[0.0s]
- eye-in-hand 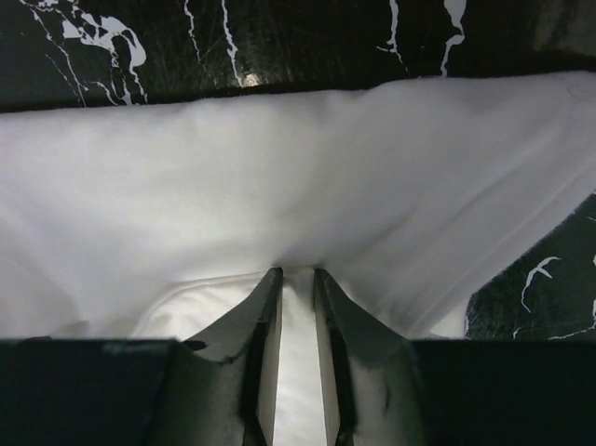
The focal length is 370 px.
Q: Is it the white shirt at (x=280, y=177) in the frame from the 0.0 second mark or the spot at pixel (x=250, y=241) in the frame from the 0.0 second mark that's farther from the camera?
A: The spot at pixel (x=250, y=241) in the frame from the 0.0 second mark
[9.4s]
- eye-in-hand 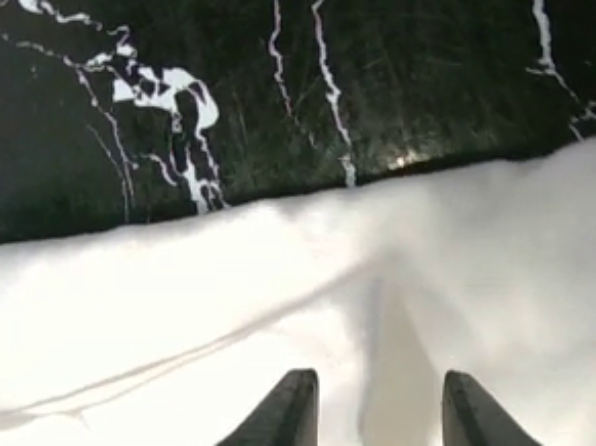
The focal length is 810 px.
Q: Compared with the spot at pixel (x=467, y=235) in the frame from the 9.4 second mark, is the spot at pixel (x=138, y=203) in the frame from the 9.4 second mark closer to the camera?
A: No
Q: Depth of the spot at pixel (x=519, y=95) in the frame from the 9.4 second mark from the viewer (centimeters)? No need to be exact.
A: Around 16 cm
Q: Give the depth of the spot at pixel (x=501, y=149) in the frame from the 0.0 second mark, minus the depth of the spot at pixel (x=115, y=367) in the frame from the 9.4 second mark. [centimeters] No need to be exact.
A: -15 cm
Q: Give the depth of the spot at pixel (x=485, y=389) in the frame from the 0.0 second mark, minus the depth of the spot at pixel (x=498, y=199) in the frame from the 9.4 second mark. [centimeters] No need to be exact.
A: -13 cm
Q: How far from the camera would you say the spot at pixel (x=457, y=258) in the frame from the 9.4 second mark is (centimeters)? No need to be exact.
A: Around 17 cm
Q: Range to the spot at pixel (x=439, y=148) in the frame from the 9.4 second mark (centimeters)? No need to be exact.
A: Around 17 cm
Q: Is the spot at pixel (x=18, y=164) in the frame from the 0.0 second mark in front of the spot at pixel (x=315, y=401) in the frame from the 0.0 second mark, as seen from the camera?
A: Yes
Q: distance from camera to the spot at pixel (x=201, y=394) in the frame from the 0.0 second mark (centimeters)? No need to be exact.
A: Around 4 cm
